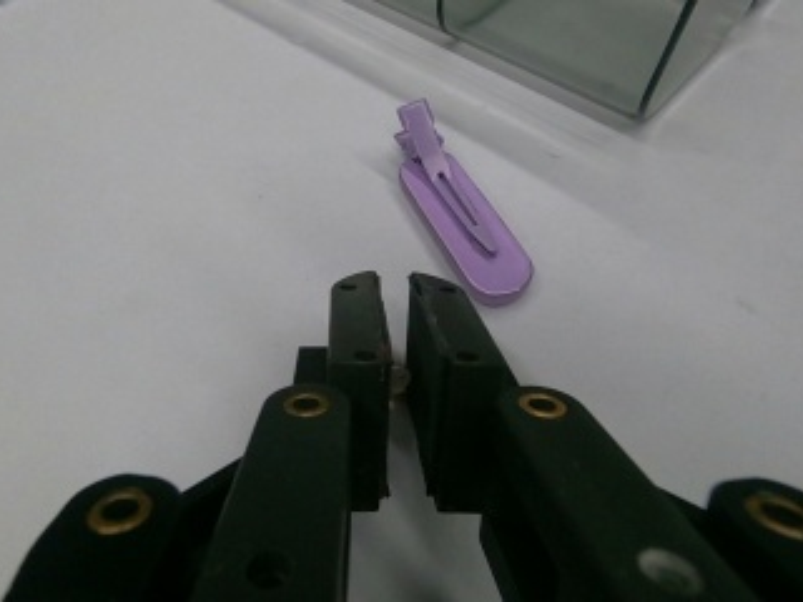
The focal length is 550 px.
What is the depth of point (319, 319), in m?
0.12
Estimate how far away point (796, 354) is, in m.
0.11
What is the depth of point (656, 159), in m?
0.13
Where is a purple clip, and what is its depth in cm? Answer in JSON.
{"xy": [490, 259], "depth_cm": 11.7}
